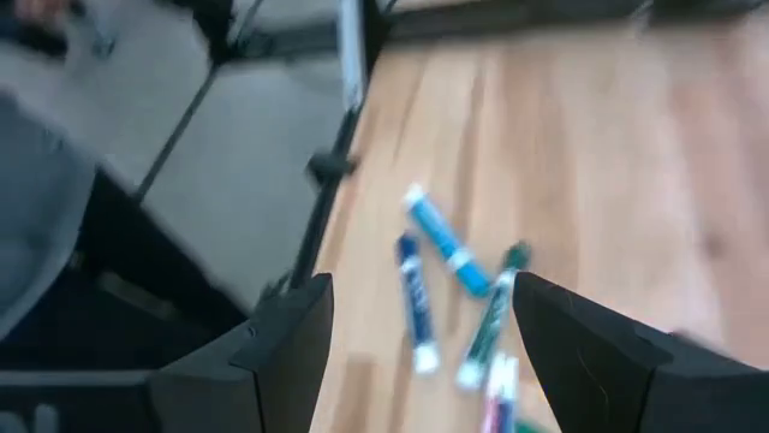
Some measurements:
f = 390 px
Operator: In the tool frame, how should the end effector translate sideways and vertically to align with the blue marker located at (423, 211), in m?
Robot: 0.024 metres to the right, 0.064 metres down
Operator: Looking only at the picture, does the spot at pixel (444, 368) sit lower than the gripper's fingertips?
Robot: yes
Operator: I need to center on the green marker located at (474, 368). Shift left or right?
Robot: right
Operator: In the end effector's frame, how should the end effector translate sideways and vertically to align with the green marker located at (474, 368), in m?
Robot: 0.052 metres to the right, 0.141 metres down
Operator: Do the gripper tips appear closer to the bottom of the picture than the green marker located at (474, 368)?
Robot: no
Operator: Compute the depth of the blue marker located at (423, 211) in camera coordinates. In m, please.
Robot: 0.357 metres
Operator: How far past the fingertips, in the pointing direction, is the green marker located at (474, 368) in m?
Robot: 0.126 metres
